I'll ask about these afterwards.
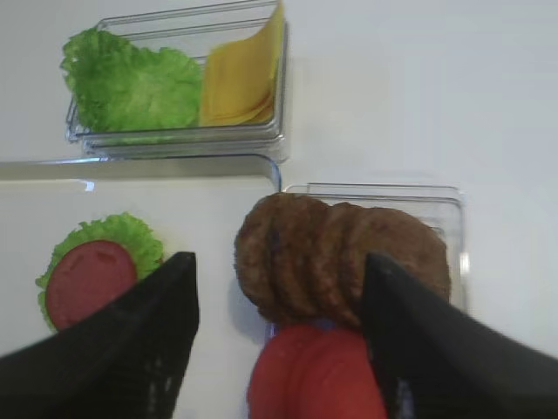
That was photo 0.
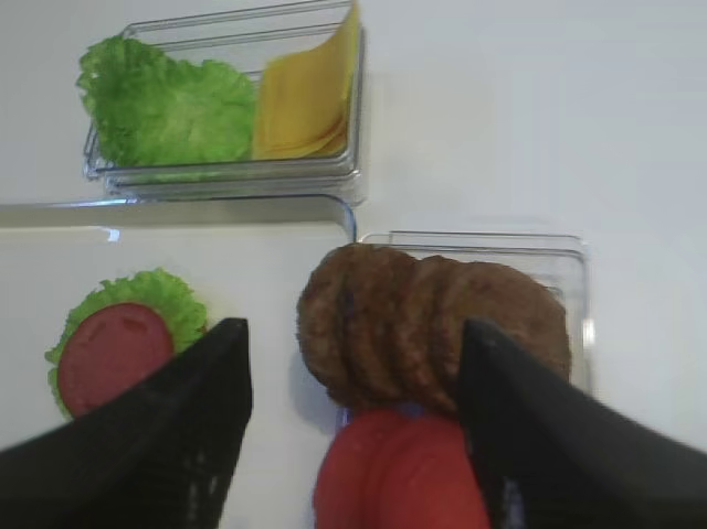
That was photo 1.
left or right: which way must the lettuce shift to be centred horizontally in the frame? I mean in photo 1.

Right

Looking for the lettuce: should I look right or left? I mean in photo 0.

Left

